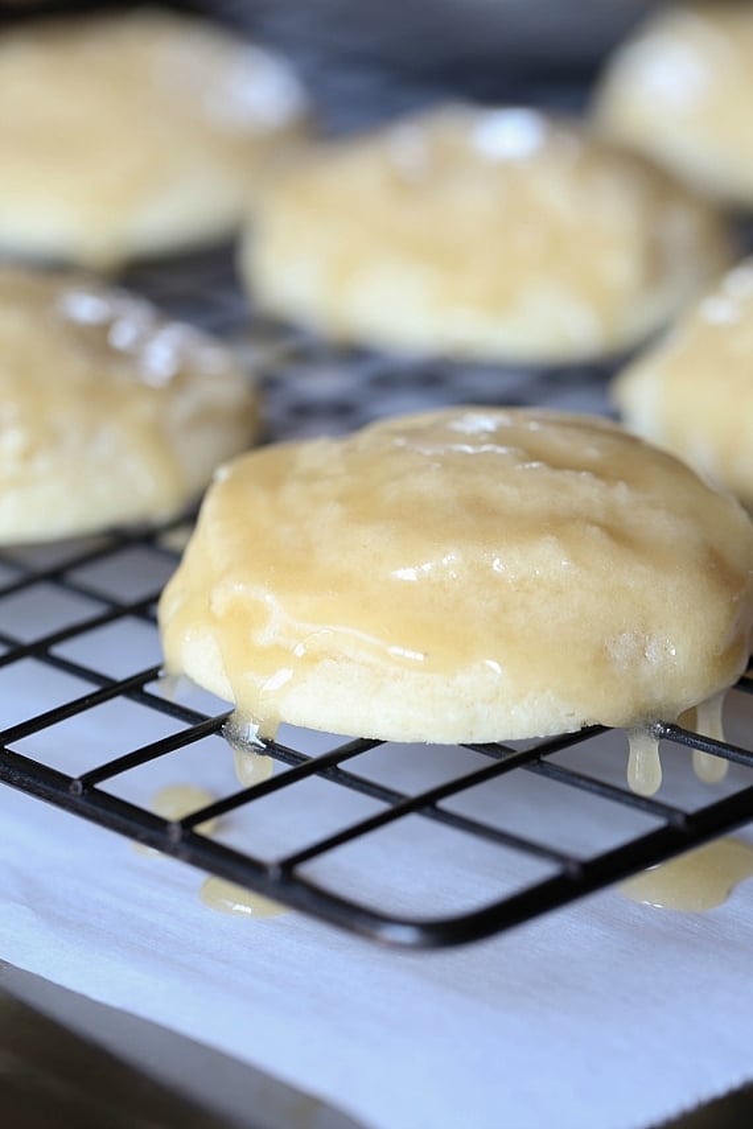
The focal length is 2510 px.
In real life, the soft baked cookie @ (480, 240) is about 3 in long.
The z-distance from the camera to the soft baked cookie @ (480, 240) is 14 in.
